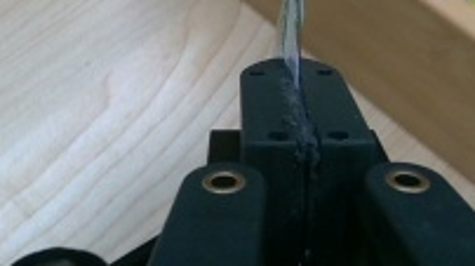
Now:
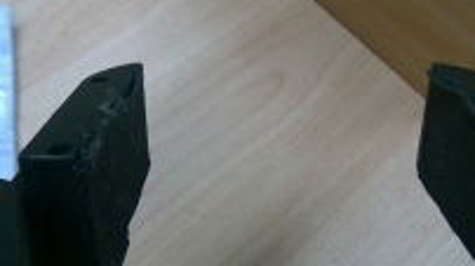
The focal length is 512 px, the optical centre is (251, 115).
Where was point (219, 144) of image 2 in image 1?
hidden
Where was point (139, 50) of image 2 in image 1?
hidden
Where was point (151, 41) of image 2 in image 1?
hidden
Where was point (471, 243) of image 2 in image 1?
on the gripper
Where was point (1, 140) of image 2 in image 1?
out of view
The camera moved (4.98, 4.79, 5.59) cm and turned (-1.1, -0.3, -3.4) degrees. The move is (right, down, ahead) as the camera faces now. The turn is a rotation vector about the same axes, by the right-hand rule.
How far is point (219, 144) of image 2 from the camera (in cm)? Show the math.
Match in image 1: hidden, so can't triangulate
Depth: about 15.7 cm
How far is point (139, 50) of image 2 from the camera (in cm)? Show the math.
Match in image 1: hidden, so can't triangulate
Depth: about 16.7 cm
